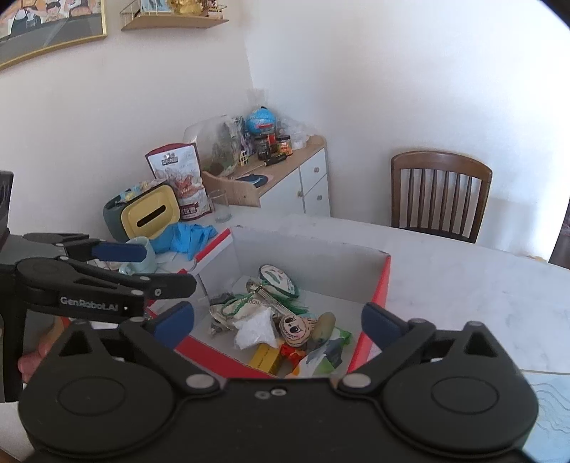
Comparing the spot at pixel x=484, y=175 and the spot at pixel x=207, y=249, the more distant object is the spot at pixel x=484, y=175.
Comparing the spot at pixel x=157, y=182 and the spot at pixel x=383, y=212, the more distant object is the spot at pixel x=383, y=212.
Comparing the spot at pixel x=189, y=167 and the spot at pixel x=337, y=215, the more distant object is the spot at pixel x=337, y=215.
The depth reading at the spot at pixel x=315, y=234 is 59.1 centimetres.
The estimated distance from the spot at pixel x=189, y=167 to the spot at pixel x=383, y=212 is 92.7 centimetres.
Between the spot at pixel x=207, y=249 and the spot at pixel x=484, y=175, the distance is 102.1 centimetres.
